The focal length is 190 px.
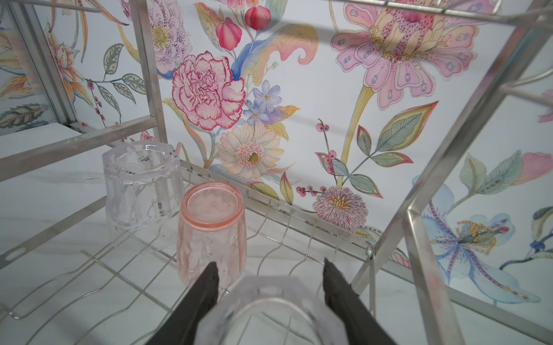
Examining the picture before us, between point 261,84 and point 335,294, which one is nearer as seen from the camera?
point 335,294

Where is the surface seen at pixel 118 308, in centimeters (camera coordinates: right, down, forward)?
(-16.4, 14.9, 21.1)

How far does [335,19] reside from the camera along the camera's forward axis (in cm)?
24.2

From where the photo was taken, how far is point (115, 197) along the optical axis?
191 mm

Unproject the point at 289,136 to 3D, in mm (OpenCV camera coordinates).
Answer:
(35, -44, 330)

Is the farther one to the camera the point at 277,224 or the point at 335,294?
the point at 277,224

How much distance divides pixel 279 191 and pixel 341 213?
0.12 meters

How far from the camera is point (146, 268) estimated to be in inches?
9.71

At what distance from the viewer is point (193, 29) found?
0.32m

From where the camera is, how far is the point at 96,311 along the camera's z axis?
0.21 m

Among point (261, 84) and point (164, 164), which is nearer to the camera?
point (164, 164)

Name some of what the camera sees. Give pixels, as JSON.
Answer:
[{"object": "clear glass", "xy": [140, 185]}, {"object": "pink glass", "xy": [212, 227]}]

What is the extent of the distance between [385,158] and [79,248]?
44.0cm

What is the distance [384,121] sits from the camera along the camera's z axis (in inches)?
10.64

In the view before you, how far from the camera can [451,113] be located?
238 mm

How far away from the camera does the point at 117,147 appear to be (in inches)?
7.84

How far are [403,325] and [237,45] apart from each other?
1.394ft

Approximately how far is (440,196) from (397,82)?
170mm
